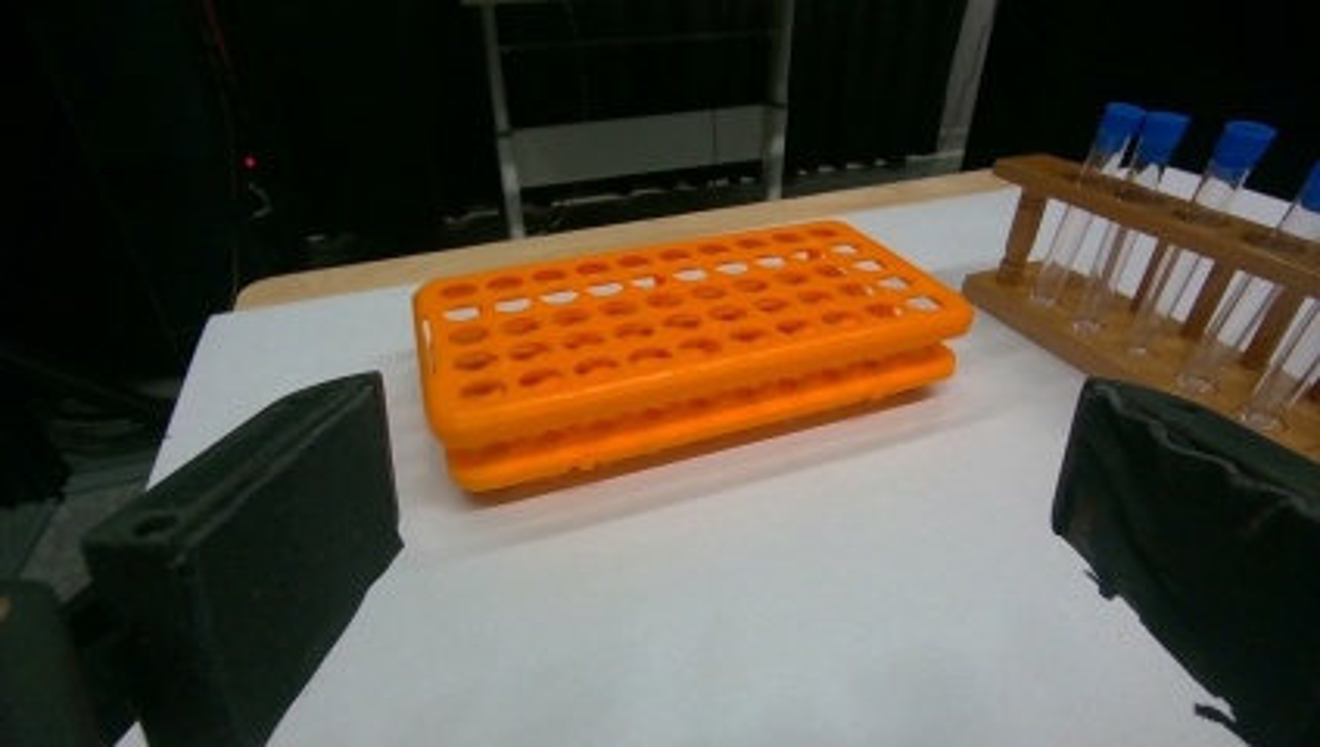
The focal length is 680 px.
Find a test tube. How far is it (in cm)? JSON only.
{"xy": [1119, 119], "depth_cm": 31.5}
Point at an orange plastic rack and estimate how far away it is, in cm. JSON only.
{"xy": [611, 356], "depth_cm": 27.9}
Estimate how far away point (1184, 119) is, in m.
0.30
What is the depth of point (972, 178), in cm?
67.5
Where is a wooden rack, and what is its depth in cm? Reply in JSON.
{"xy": [1225, 241], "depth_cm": 27.8}
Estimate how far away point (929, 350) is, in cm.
31.6
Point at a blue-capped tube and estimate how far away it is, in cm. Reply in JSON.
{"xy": [1243, 141], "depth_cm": 26.7}
